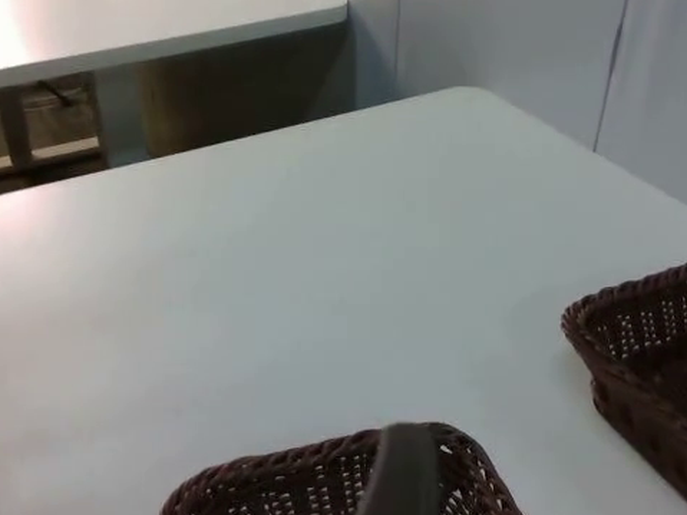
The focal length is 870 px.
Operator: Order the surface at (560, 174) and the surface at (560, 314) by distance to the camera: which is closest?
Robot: It looks like the surface at (560, 314) is nearer.
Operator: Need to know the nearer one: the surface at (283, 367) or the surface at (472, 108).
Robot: Should be the surface at (283, 367).
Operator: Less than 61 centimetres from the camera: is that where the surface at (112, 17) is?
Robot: No.
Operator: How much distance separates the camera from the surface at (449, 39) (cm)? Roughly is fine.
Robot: It's about 114 centimetres away.
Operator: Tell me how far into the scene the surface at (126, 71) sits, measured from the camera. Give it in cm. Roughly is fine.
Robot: The camera is 128 centimetres from the surface at (126, 71).
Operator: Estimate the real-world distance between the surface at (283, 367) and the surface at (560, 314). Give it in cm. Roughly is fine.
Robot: It's about 24 centimetres.
